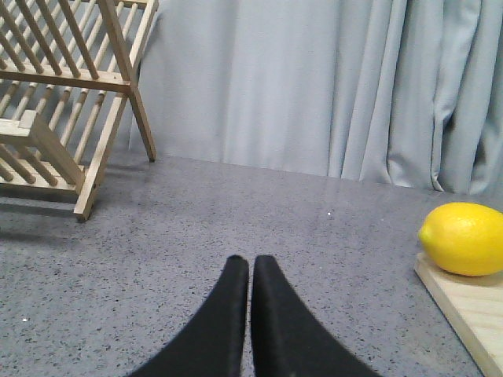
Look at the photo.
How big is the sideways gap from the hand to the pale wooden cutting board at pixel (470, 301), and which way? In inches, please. right: 7.0
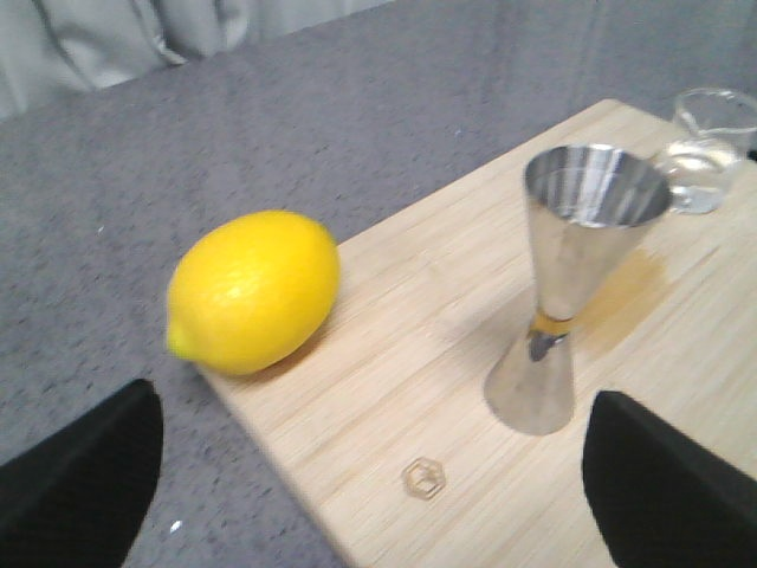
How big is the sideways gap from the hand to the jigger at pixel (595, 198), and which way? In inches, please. right: 3.2
